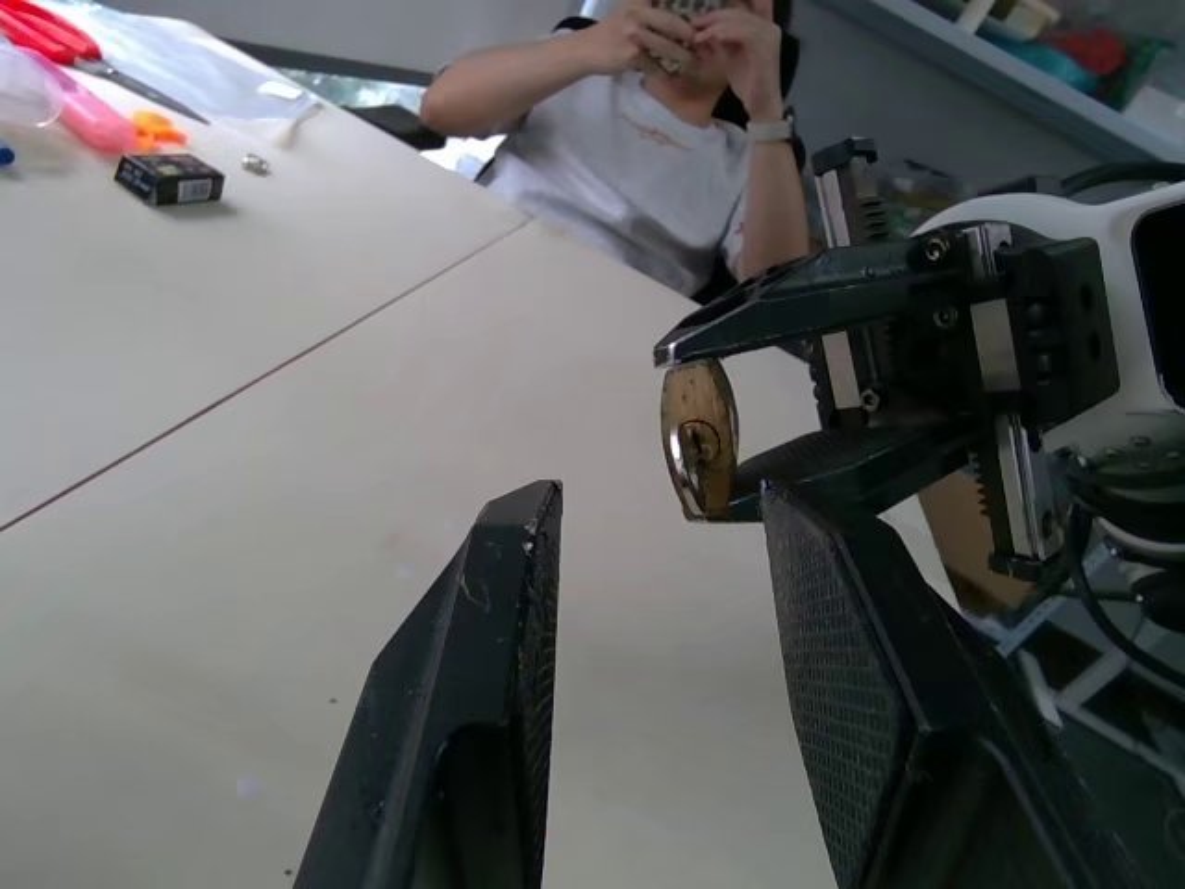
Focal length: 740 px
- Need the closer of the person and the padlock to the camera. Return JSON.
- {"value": "padlock"}
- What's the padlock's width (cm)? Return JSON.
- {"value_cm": 1.2}
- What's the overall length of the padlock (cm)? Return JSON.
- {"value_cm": 2.5}
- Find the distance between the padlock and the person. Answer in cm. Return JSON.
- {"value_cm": 97.3}
